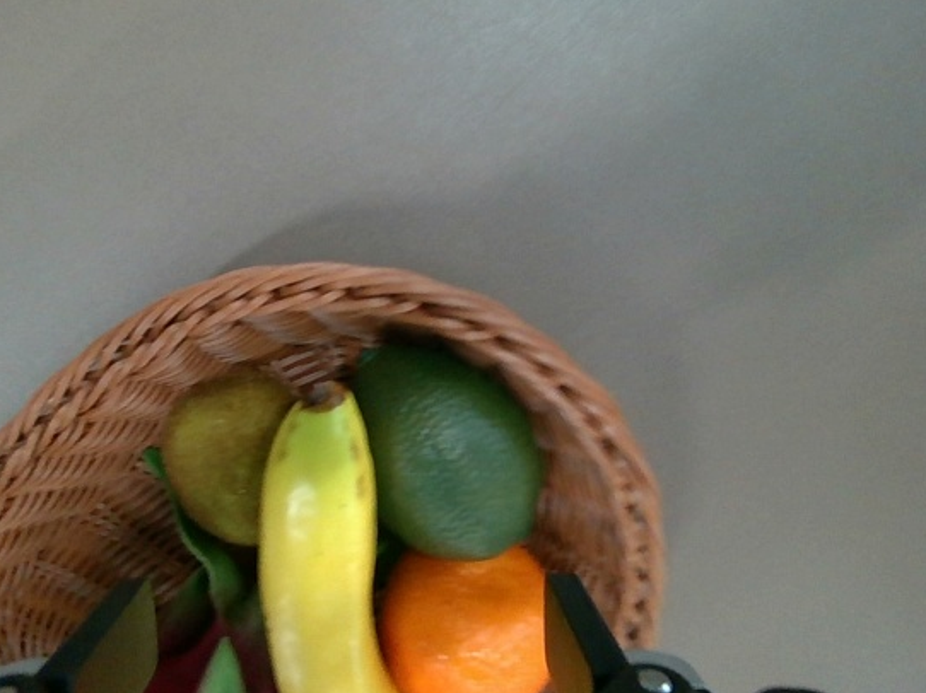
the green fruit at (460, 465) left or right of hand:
Right
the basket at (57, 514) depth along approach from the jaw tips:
11.1 cm
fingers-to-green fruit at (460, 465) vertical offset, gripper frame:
1.5 cm up
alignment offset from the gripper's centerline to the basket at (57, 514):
12.9 cm left; 2.3 cm down
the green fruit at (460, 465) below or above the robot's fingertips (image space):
Above
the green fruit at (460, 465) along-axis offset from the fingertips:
5.5 cm
